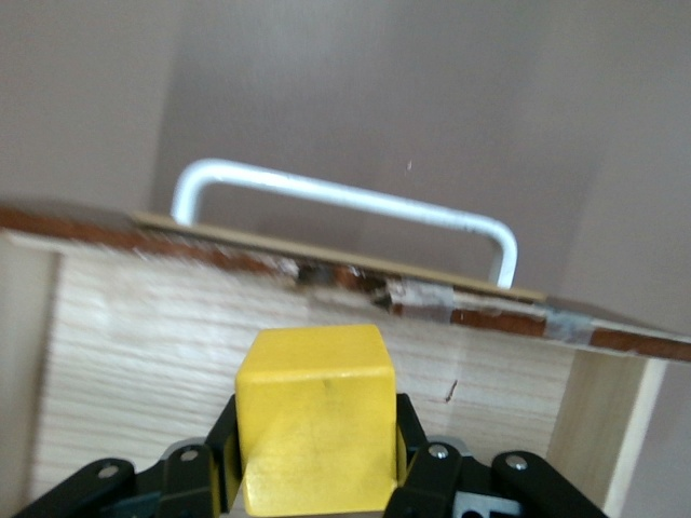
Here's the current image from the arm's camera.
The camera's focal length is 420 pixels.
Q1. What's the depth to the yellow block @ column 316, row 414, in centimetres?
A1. Around 13.7 cm

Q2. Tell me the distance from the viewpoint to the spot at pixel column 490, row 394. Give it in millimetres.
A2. Around 248 mm

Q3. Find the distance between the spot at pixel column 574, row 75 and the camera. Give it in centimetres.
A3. Around 33.5 cm

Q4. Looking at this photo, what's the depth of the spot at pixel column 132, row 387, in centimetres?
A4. Around 23.2 cm

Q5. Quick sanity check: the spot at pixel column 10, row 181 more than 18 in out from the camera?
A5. No

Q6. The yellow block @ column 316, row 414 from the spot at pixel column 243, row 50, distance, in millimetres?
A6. Around 287 mm

